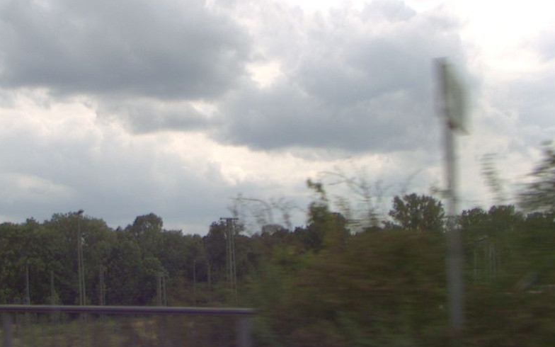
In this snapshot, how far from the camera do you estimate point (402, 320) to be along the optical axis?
18.9 ft

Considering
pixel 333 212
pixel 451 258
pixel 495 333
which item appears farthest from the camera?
pixel 333 212

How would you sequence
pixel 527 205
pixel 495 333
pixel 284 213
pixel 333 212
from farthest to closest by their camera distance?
pixel 333 212
pixel 284 213
pixel 527 205
pixel 495 333

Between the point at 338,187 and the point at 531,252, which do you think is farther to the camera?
the point at 338,187

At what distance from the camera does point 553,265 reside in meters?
5.47

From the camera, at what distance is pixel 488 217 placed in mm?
5605

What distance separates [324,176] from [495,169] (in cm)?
602

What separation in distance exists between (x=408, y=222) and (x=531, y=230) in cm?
625

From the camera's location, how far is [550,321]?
4818 mm

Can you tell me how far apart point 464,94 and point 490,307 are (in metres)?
1.41

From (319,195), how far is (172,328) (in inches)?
218

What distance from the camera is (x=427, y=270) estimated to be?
18.0 ft

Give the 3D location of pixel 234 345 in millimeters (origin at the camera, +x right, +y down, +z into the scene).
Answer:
(-343, 1353, 5627)

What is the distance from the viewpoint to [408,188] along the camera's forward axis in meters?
11.6

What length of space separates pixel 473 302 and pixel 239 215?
6.83 m

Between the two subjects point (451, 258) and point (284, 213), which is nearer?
point (451, 258)

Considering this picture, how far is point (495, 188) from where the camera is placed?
16.9 ft

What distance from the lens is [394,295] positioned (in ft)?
17.1

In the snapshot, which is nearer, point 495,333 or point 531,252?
point 495,333

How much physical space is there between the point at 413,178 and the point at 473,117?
615cm

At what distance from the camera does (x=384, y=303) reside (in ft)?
17.4

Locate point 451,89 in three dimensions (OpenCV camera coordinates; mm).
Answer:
(1039, -479, 4697)

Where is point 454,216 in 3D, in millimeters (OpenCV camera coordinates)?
(1140, 287, 4885)
